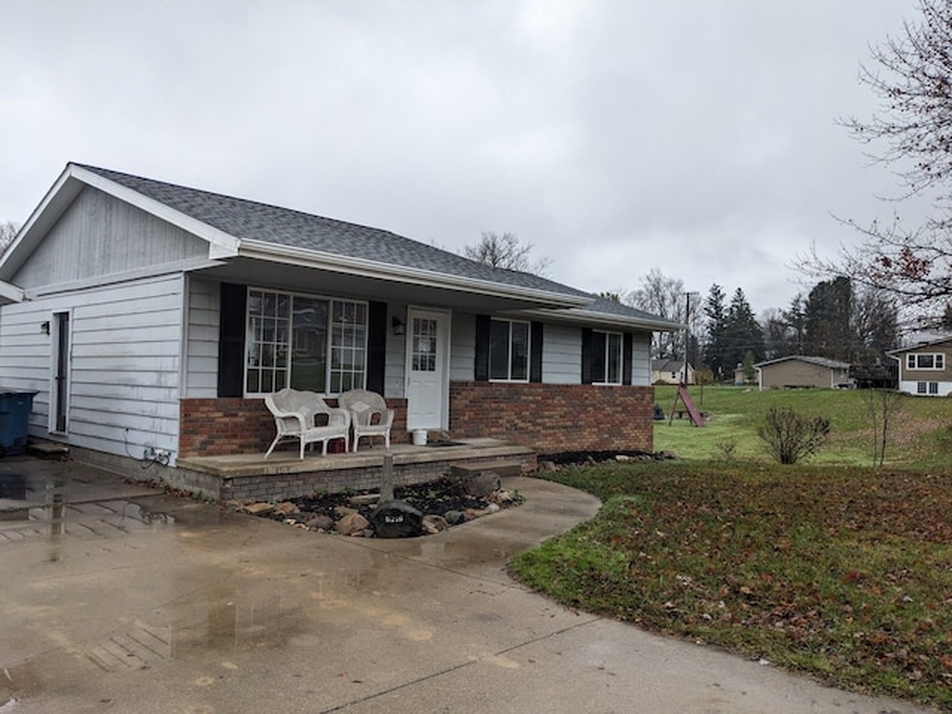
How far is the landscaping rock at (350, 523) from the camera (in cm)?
651.2
